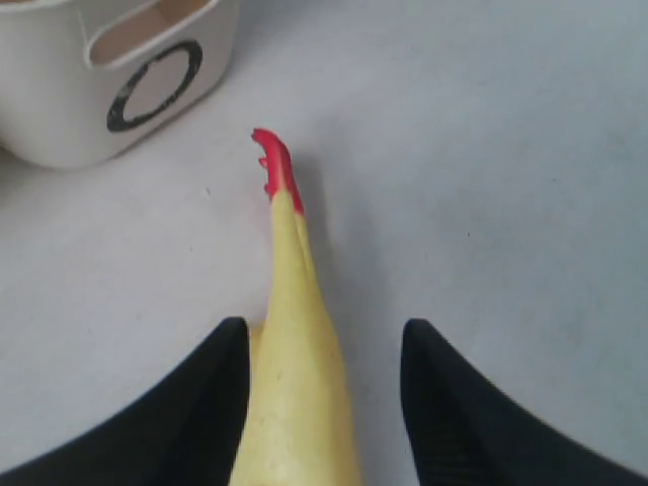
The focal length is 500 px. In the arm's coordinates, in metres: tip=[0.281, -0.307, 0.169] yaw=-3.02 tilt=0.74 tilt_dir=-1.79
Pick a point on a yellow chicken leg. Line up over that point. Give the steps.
Yellow chicken leg: at (300, 354)
Where the gripper would land: (232, 377)
Offset right in the picture ≈ 0.018 m
Offset up in the picture ≈ 0.007 m
Picture right, in the arm's axes = (cos(yaw), sin(yaw)) = (cos(-3.02), sin(-3.02)) = (-0.993, -0.121)
Picture up, in the arm's axes = (-sin(yaw), cos(yaw)) = (0.121, -0.993)
Move = offset right × picture right + offset up × picture up = 0.018 × (-0.993, -0.121) + 0.007 × (0.121, -0.993) = (-0.017, -0.009) m
Target = tip + move = (0.281, -0.307) + (-0.017, -0.009) = (0.264, -0.316) m
Length of the move = √((-0.017)² + (-0.009)²) = 0.019 m
Lined up before moving (within 0.02 m)? 0.019 < 0.02, so yes
